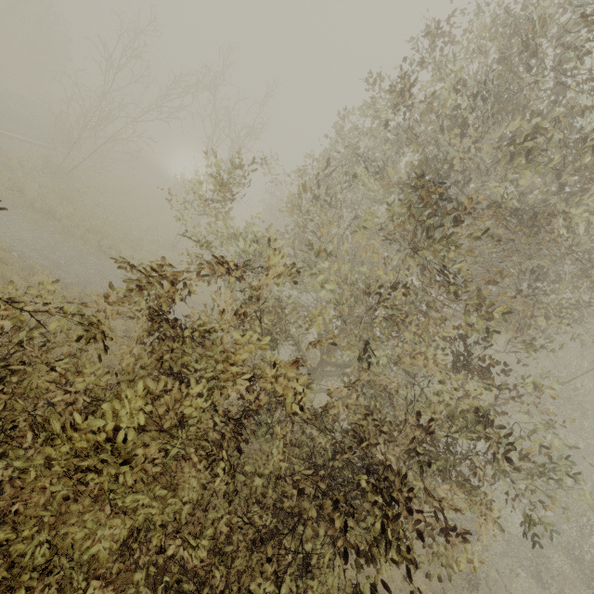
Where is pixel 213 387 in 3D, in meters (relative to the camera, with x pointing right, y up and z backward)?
(-1.17, -1.27, -4.18)

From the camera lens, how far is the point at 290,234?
7730mm

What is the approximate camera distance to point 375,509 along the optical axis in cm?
311

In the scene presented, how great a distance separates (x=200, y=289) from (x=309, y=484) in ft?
47.3

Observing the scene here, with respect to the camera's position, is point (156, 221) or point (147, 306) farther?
point (156, 221)

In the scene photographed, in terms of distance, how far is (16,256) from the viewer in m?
9.78

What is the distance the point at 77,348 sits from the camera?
3.98 metres

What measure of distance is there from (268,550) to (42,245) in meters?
12.8

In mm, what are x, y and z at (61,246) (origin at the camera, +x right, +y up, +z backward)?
(-9407, 2022, -11875)

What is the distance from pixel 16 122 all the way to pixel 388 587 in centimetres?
2580

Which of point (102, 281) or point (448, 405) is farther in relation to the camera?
point (102, 281)

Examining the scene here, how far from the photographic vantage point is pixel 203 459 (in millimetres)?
4168

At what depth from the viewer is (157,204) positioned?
2345 cm

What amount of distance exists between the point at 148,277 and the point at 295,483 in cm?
301

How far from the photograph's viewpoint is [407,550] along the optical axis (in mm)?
2965

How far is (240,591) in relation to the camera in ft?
12.4

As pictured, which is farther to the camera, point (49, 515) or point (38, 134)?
point (38, 134)

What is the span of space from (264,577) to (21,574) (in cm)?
266

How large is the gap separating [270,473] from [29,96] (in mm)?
33677

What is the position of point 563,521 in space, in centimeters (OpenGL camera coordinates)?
(1078, -906, -1200)

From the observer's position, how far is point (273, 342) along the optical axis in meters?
6.41

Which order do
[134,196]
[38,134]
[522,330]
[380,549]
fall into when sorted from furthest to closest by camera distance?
[134,196], [38,134], [522,330], [380,549]

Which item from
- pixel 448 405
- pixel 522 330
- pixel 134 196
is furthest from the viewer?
pixel 134 196
